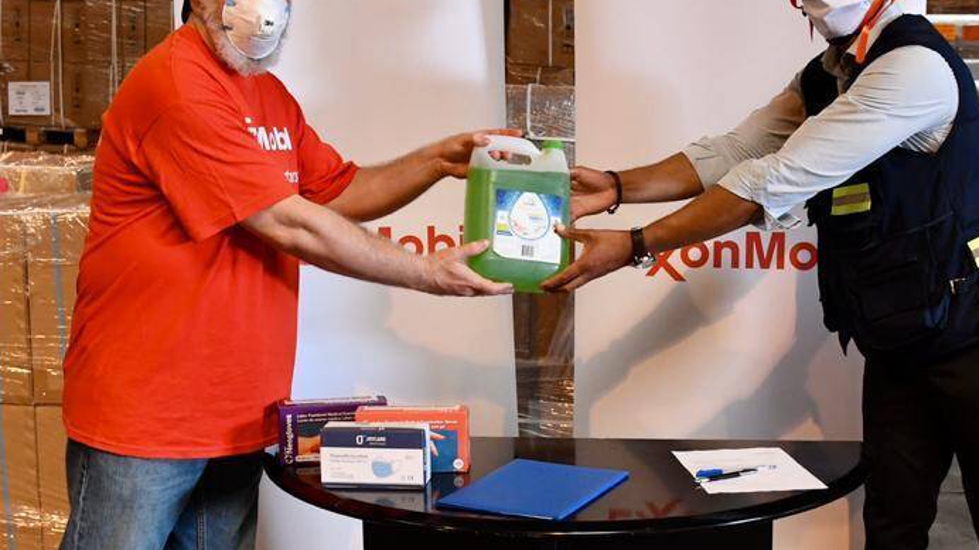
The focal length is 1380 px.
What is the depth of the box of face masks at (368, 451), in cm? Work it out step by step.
Edges: (319, 453), (431, 457)
Physical size ≈ 20.2 cm
Size in the image = sqrt((431 - 319)^2 + (457 - 453)^2) = 112 px
Depth = focal length * physical size / size in the image = 1380 * 20.2 / 112 = 248.9 cm
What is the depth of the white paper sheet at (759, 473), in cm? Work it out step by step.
Edges: (673, 452), (826, 486)
Physical size ≈ 29.8 cm
Size in the image = sqrt((826 - 673)^2 + (486 - 452)^2) = 157 px
Depth = focal length * physical size / size in the image = 1380 * 29.8 / 157 = 261.9 cm
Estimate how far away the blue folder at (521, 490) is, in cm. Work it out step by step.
Edges: (438, 505), (627, 472)
Physical size ≈ 33.8 cm
Size in the image = sqrt((627 - 438)^2 + (505 - 472)^2) = 192 px
Depth = focal length * physical size / size in the image = 1380 * 33.8 / 192 = 242.9 cm
